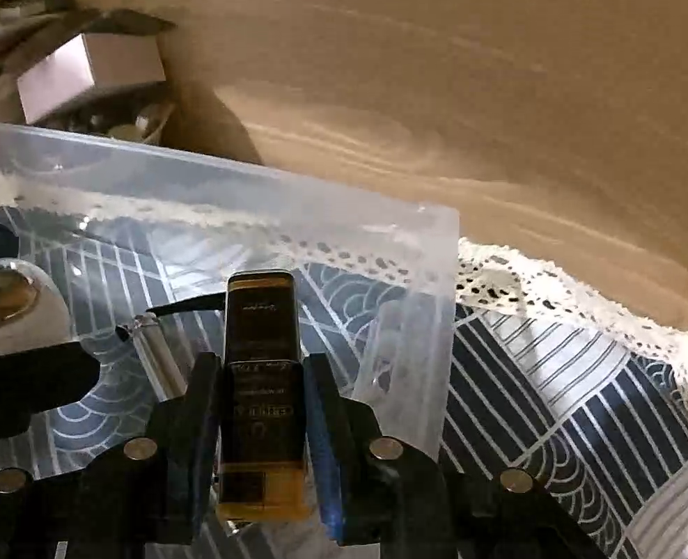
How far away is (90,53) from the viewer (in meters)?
0.180

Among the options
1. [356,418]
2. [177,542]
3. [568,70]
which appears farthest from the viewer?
[568,70]

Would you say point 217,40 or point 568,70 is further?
point 217,40

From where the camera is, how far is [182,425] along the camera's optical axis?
8.2 centimetres

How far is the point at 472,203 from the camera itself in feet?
0.854

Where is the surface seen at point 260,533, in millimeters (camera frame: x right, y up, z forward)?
(-27, -97, 141)

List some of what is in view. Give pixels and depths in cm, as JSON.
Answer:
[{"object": "black-and-gold lighter", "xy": [262, 395], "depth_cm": 11.0}, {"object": "metal cylinder", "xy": [158, 353], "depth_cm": 17.2}]

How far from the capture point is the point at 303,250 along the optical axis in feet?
0.748

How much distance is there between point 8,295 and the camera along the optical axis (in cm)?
9.3

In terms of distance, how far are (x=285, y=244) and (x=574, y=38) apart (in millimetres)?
190

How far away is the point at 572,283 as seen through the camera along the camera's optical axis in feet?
0.719

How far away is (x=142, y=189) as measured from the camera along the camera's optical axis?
197mm

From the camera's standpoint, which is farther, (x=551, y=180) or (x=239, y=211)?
(x=551, y=180)

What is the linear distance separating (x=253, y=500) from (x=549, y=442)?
152mm

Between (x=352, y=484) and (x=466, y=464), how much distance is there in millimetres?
119

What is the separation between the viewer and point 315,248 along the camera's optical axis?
227mm

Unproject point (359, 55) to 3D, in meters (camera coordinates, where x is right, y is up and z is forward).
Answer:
(0.013, 0.122, 0.214)

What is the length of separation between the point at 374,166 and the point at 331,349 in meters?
0.124
